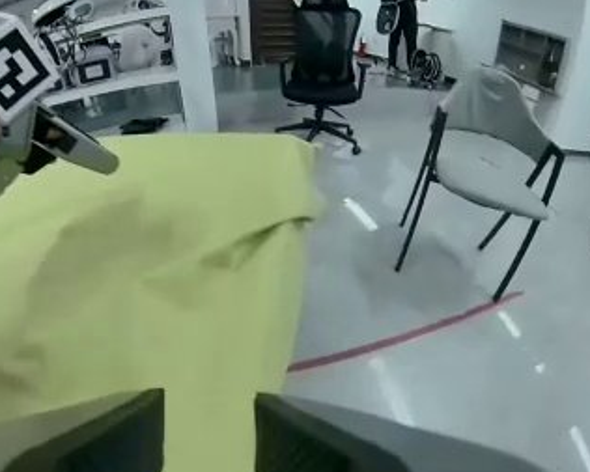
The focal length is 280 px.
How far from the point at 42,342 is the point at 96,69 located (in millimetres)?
2115

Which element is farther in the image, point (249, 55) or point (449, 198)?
point (249, 55)

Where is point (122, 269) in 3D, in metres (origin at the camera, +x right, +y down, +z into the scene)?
(-0.175, 0.033, 0.251)

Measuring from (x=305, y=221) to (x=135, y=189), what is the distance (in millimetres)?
253

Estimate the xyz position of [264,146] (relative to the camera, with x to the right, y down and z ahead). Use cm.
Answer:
(-5.0, -16.1, 49.9)

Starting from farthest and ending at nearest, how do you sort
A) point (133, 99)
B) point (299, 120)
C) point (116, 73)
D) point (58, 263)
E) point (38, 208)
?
point (299, 120), point (133, 99), point (116, 73), point (38, 208), point (58, 263)

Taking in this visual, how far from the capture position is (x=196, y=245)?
0.290 meters

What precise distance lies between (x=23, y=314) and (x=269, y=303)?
0.249m

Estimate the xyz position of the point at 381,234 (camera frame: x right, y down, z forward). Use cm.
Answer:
(42.9, -1.2, 143.2)

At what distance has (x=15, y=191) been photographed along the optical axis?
1.181 feet

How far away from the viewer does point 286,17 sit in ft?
14.533

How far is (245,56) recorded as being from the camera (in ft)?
12.613

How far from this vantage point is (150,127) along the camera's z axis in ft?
6.021

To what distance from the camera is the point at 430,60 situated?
10.601 ft

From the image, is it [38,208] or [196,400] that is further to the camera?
[38,208]

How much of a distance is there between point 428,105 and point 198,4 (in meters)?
2.733

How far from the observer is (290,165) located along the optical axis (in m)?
0.448

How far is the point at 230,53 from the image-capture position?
3.903 m

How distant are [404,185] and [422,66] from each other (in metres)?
2.488

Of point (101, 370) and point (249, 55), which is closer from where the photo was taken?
point (101, 370)

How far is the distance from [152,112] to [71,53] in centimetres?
100.7

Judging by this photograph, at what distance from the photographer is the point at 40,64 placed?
15.5cm

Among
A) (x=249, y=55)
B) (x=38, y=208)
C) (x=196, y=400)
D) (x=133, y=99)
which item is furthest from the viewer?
(x=249, y=55)
